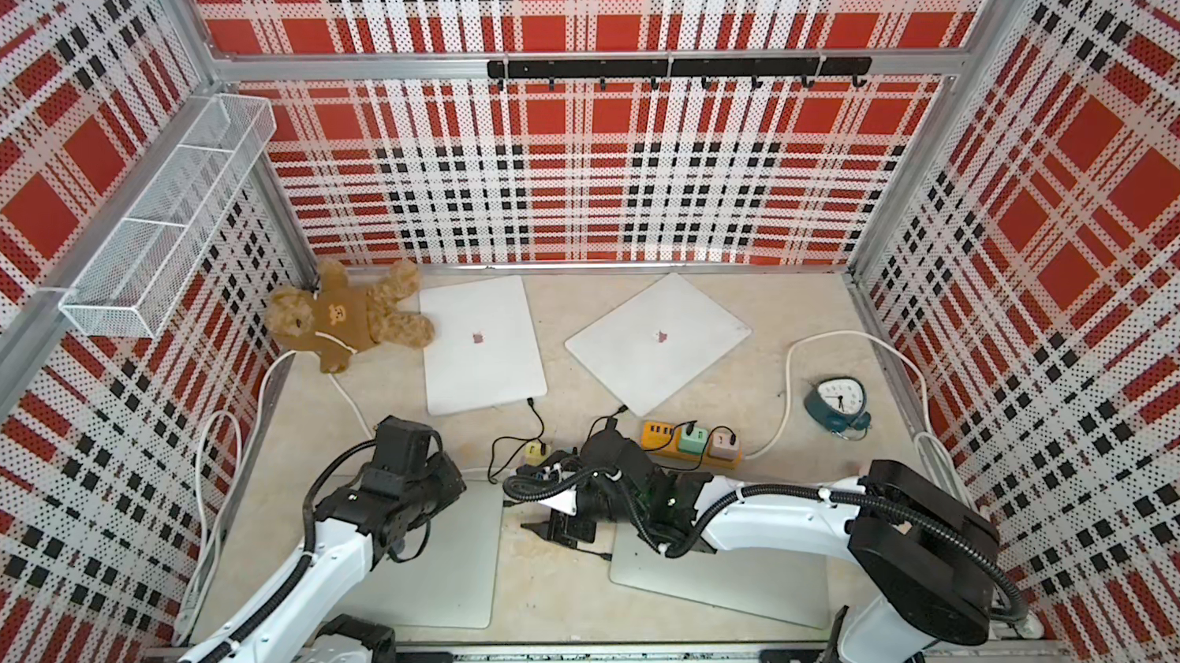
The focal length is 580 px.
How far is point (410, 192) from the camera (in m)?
1.145
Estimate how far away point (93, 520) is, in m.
0.699
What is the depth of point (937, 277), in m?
1.028
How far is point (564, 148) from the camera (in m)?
1.065
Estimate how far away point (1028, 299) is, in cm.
82.9
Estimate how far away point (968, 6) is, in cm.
86.8
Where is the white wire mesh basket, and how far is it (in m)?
(131, 285), 0.695 m
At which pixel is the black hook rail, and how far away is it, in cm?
(603, 70), 89.7 cm
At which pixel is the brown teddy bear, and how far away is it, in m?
(336, 318), 1.047 m
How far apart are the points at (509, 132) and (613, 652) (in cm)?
84.5
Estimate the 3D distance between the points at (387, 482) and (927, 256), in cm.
99.9
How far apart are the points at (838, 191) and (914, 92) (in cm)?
21.4
